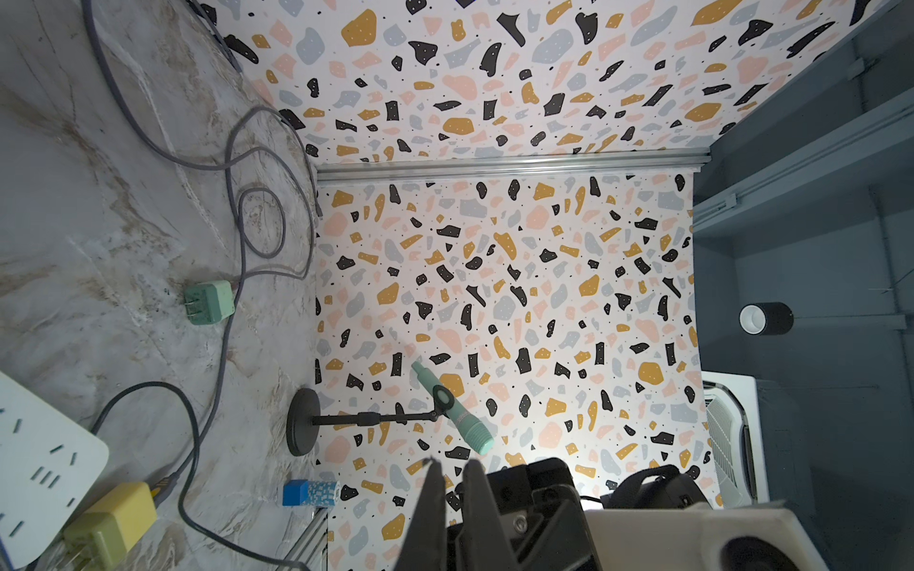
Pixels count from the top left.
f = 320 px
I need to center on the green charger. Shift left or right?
Left
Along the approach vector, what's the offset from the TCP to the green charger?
About 25.3 centimetres
